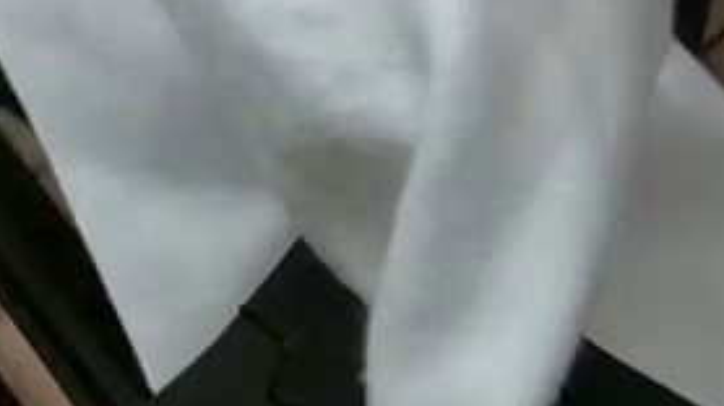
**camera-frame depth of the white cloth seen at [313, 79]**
about 79 millimeters

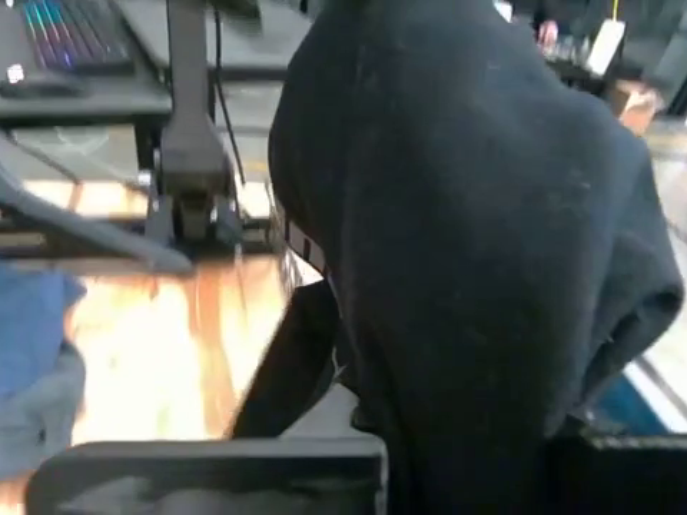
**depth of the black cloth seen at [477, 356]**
about 64 millimeters

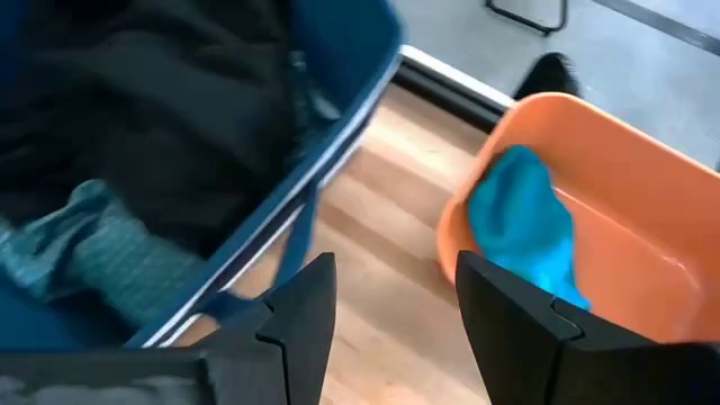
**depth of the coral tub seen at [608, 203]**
about 280 millimeters

